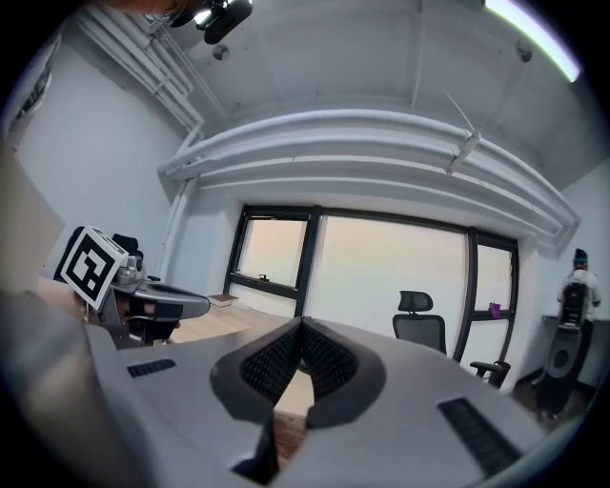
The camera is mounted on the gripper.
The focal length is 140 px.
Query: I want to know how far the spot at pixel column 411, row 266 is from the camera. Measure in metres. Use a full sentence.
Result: The spot at pixel column 411, row 266 is at a depth of 1.111m.
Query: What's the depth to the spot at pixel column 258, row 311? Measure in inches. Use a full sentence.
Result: From the lens, the spot at pixel column 258, row 311 is about 40.6in away.
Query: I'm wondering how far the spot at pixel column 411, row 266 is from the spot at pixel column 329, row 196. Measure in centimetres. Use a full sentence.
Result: The segment joining the spot at pixel column 329, row 196 and the spot at pixel column 411, row 266 has a length of 95.4cm.
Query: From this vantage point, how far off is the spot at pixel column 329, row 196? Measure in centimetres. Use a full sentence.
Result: The camera sees the spot at pixel column 329, row 196 at a depth of 115.3cm.
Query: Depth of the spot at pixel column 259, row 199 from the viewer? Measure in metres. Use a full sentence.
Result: In camera coordinates, the spot at pixel column 259, row 199 has a depth of 1.449m.
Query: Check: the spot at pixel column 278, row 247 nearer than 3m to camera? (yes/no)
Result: yes
